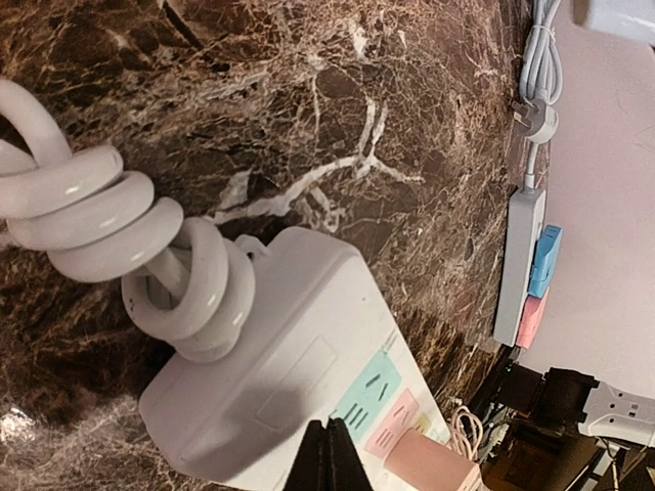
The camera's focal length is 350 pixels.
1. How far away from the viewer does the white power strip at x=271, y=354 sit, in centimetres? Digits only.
8.2
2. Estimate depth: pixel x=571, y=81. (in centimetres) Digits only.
36.8
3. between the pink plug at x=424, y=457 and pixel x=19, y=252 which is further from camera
pink plug at x=424, y=457
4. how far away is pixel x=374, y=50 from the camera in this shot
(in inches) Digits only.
4.8
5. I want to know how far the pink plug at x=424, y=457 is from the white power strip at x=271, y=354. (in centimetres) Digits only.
12.2
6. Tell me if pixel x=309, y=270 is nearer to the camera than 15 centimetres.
Yes
